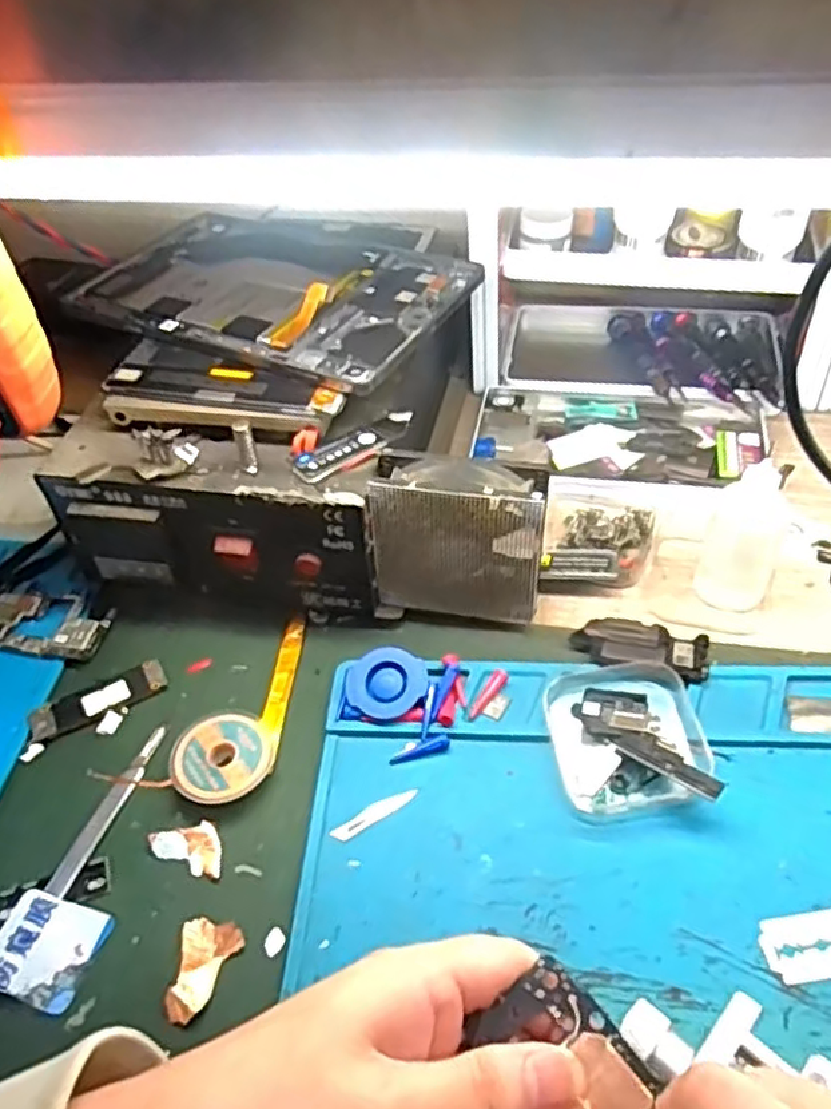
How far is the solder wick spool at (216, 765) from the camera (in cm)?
36.6
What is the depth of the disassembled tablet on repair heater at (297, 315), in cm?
45.7
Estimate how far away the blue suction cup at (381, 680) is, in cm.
38.2
